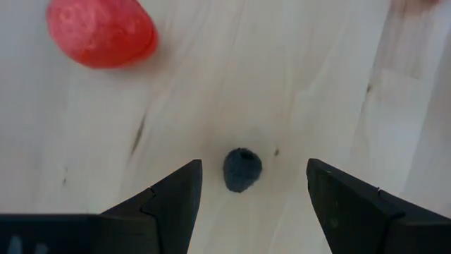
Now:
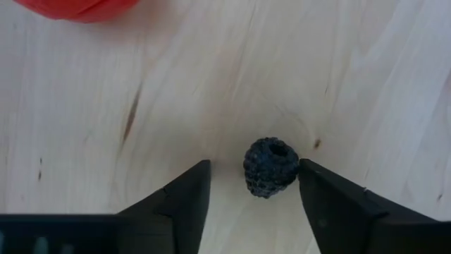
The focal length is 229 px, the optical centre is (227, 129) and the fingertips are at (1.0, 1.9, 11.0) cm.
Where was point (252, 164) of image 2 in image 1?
[227, 166]
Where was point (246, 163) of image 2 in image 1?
[224, 166]
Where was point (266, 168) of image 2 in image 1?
[237, 168]
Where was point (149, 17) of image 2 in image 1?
[156, 63]
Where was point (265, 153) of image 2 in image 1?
[236, 158]
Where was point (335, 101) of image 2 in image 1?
[287, 121]
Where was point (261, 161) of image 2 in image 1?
[233, 164]
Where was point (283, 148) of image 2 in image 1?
[251, 155]
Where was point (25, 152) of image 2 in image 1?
[53, 163]
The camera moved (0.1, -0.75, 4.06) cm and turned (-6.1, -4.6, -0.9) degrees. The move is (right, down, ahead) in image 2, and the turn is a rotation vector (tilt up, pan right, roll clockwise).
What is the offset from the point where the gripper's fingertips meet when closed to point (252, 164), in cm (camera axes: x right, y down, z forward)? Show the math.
Match in image 1: (227, 166)
Lens distortion: small
With the camera's turn undone = (227, 166) rotated by (6.1, 4.6, 0.9) degrees = (245, 142)
Shift in y = 142 - 164 = -22 px
Pixels from centre = 142 - 129 = 13 px
Depth = (focal length · move down - pixels from centre · move ahead) / shift = (229 · (-0.75) - 13 · 4.06) / (-22) = (-171.75 - 52.78) / (-22) = -224.53 / (-22) = 10.2 cm
Right of the camera = (x - centre x) · depth / focal length = (252 - 227) · 10.2 / 229 = 1.1 cm
Down from the camera = (y - centre y) · depth / focal length = (164 - 129) · 10.2 / 229 = 1.6 cm
Offset = (right, down, depth) - fingertips = (1.1, 1.6, 10.2) - (1.0, 1.9, 11.0) = (0.1, -0.3, -0.8) cm
Is that point where the fingertips would close? yes
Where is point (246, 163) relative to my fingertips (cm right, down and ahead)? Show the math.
Match in image 1: (224, 166)
Lens distortion: small
With the camera's turn undone = (224, 166) rotated by (6.1, 4.6, 0.9) degrees = (242, 141)
Shift in y = 141 - 163 = -22 px
Pixels from centre = 141 - 129 = 12 px
Depth = (focal length · move down - pixels from centre · move ahead) / shift = (229 · (-0.75) - 12 · 4.06) / (-22) = (-171.75 - 48.72) / (-22) = -220.47 / (-22) = 10.0 cm
Right of the camera = (x - centre x) · depth / focal length = (246 - 227) · 10.0 / 229 = 0.8 cm
Down from the camera = (y - centre y) · depth / focal length = (163 - 129) · 10.0 / 229 = 1.5 cm
Offset = (right, down, depth) - fingertips = (0.8, 1.5, 10.0) - (1.0, 1.9, 11.0) = (-0.2, -0.4, -1.0) cm
Is that point where the fingertips would close? yes
